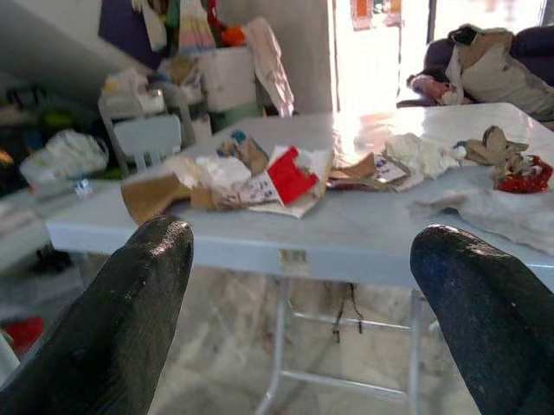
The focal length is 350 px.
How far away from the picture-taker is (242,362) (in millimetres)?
1101

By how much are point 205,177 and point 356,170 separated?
0.231 metres

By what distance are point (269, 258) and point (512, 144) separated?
0.403 m

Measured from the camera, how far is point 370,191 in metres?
0.480

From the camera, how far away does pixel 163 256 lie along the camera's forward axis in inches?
3.10

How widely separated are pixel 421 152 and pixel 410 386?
1.854 ft

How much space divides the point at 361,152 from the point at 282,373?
585 millimetres

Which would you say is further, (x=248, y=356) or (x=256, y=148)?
(x=248, y=356)

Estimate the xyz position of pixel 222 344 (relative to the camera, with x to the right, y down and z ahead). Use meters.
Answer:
(-0.188, 0.459, 1.175)

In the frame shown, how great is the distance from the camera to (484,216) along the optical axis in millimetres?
374

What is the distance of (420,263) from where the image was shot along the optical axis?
10.0 centimetres

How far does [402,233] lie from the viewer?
14.51 inches

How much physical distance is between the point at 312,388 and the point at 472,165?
2.550 ft

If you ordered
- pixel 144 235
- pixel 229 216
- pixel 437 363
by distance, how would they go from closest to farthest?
pixel 144 235, pixel 229 216, pixel 437 363

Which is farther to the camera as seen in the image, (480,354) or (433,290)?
(433,290)

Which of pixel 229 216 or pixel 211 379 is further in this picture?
pixel 211 379

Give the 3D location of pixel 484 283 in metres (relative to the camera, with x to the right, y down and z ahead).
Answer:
(0.042, 0.016, 0.072)

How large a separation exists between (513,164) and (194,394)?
3.233 feet

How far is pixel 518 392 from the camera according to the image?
63mm

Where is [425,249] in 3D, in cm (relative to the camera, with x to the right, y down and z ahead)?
(4.0, 1.2, 9.7)

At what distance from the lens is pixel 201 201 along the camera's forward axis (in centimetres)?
46.8

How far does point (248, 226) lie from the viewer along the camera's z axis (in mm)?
423

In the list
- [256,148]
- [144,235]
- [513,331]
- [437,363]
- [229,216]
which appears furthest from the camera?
[437,363]
